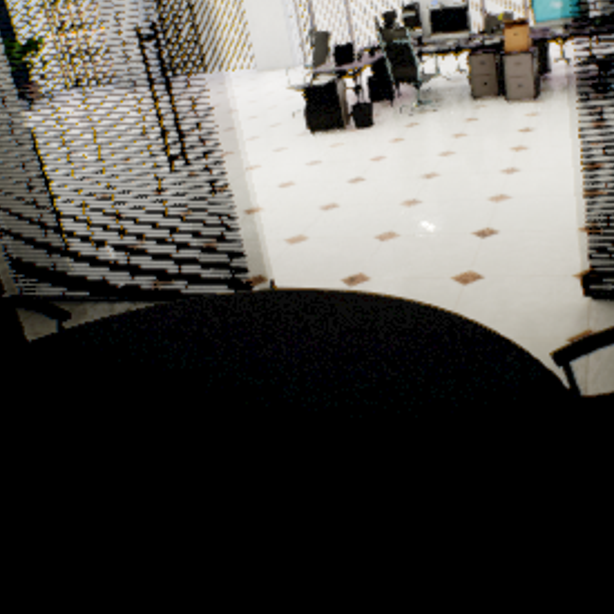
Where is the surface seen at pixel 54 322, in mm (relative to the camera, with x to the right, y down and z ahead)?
(-1650, 43, 5103)

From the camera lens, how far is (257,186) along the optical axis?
732cm

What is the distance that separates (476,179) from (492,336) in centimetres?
420

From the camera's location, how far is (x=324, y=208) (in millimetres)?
6238

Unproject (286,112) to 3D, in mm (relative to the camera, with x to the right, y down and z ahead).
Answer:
(-271, -3123, 11001)

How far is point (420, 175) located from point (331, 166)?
4.07 ft

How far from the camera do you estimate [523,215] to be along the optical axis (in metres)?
5.19

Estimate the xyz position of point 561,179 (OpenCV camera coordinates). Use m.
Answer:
(2.18, -1.10, 5.76)

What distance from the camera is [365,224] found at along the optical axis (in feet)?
18.6

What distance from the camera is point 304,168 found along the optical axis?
764 cm

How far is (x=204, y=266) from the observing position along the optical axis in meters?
4.82

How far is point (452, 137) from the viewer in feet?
25.4

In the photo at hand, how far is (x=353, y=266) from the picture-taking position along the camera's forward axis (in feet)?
16.2

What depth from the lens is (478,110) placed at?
875cm
